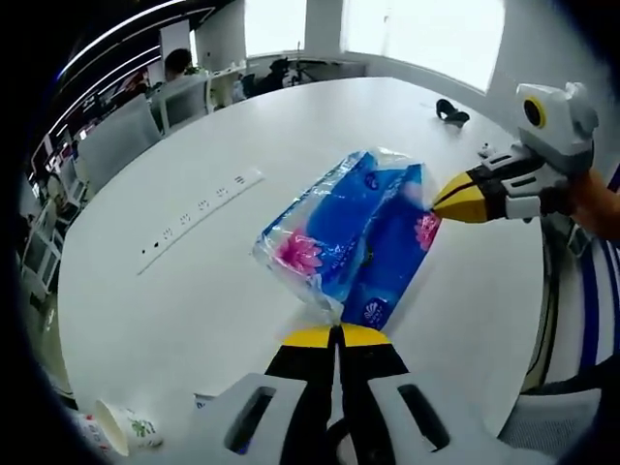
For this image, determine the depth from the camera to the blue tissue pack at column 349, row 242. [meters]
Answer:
0.14
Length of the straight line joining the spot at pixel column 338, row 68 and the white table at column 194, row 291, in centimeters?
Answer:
223
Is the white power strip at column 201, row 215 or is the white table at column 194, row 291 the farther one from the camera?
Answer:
white power strip
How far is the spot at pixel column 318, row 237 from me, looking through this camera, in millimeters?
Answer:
143
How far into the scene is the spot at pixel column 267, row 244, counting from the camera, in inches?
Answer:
5
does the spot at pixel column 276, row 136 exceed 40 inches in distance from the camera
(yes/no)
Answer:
No.
